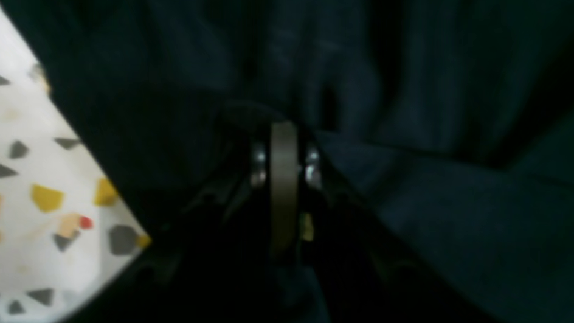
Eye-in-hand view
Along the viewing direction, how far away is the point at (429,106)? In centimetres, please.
It's about 14.9 centimetres away.

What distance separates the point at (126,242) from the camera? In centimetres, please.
The camera is 14.3 centimetres from the point at (126,242).

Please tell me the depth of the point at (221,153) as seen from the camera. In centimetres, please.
The depth is 14.3 centimetres.

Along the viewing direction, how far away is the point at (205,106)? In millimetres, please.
Maybe 141 millimetres.

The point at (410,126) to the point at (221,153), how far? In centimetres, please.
Approximately 8.5 centimetres.

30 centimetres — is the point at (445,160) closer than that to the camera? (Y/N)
Y

